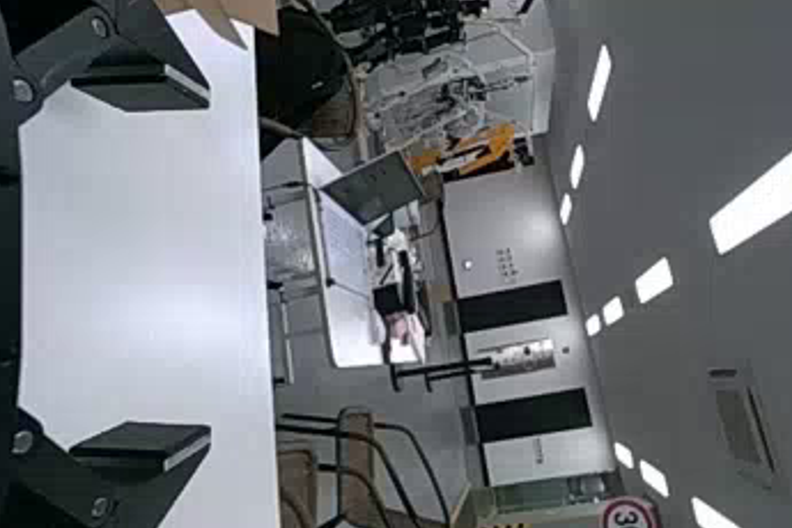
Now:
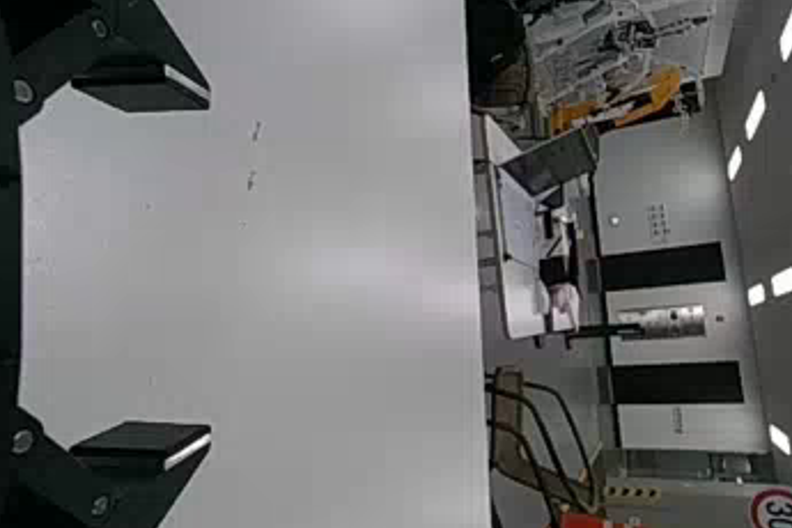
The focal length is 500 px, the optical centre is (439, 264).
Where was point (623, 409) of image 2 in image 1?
[489, 447]
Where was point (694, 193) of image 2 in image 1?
[535, 237]
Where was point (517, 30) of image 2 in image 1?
[337, 61]
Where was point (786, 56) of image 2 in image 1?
[594, 117]
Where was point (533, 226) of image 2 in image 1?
[365, 254]
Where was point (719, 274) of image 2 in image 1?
[562, 309]
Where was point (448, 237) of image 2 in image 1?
[215, 232]
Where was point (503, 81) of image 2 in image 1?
[328, 111]
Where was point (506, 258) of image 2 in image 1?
[329, 283]
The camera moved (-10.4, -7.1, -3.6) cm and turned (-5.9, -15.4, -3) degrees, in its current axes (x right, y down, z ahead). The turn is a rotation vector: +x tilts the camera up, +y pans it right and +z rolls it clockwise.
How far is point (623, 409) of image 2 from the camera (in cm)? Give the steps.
Match in image 1: (489, 447)
Lens distortion: small
Without the rotation = (489, 447) rotated by (5.9, 15.4, 3) degrees = (619, 406)
Parallax in x = 619 - 623 = -4 px, too small to triangulate
Depth by eye ≈ 767.6 cm
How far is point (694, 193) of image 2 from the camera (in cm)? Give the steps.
Match in image 1: (535, 237)
Lens distortion: small
Without the rotation = (535, 237) rotated by (5.9, 15.4, 3) degrees = (691, 189)
Parallax in y = 189 - 193 = -4 px, too small to triangulate
Depth by eye ≈ 729.2 cm
